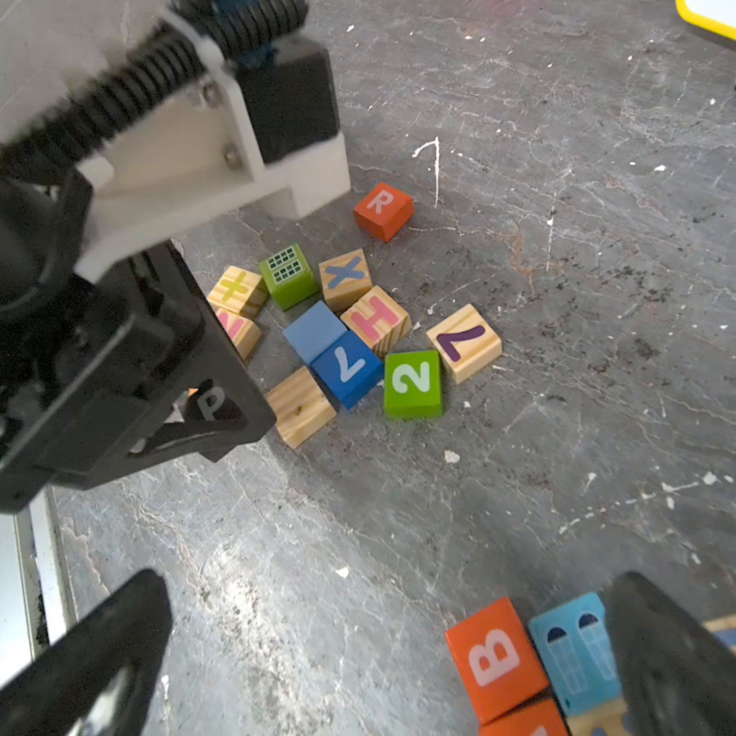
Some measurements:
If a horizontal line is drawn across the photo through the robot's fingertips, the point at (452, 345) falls above it.
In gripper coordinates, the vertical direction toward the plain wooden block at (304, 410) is down.
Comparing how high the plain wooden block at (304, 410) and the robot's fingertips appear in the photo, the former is higher.
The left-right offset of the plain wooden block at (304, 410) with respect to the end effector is 5.0 cm to the left.
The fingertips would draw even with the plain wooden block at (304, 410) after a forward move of 13.5 cm.
